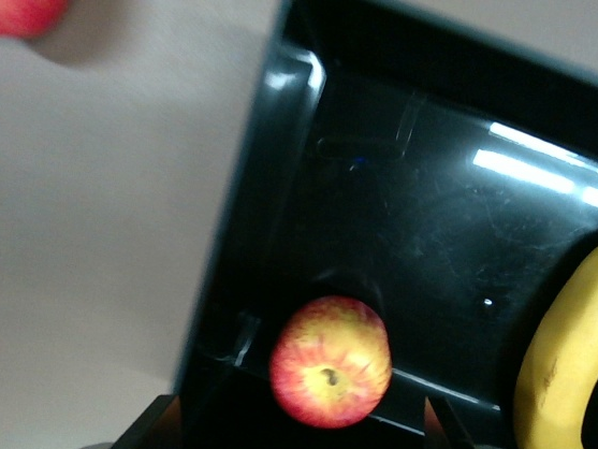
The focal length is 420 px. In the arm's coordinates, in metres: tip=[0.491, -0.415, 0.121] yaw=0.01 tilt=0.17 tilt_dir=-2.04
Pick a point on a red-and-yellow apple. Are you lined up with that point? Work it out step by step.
Red-and-yellow apple: at (331, 362)
Going straight down, the gripper lands at: (318, 350)
Gap right in the image ~ 0.006 m
Gap up in the image ~ -0.006 m
Image right, in the arm's axes = (cos(yaw), sin(yaw)) = (cos(0.01), sin(0.01)) = (1.000, 0.010)
Image up, in the arm's axes = (-sin(yaw), cos(yaw)) = (-0.010, 1.000)
Move = gap right * image right + gap up * image up = 0.006 * (1.000, 0.010) + (-0.006) * (-0.010, 1.000) = (0.006, -0.006) m
Goal = tip + move = (0.491, -0.415) + (0.006, -0.006) = (0.497, -0.421) m
Distance to move = sqrt(0.006**2 + (-0.006)**2) = 0.008 m
Lined up (within 0.02 m)? 0.008 < 0.02, so yes
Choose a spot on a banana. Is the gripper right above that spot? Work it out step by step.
Banana: at (577, 364)
Going straight down, the gripper lands at: (318, 350)
Gap right in the image ~ 0.147 m
Gap up in the image ~ -0.017 m
Image right, in the arm's axes = (cos(yaw), sin(yaw)) = (cos(0.01), sin(0.01)) = (1.000, 0.010)
Image up, in the arm's axes = (-sin(yaw), cos(yaw)) = (-0.010, 1.000)
Move = gap right * image right + gap up * image up = 0.147 * (1.000, 0.010) + (-0.017) * (-0.010, 1.000) = (0.147, -0.016) m
Goal = tip + move = (0.491, -0.415) + (0.147, -0.016) = (0.638, -0.431) m
Distance to move = sqrt(0.147**2 + (-0.016)**2) = 0.148 m
Lined up (within 0.02 m)? 0.148 >= 0.02, so no
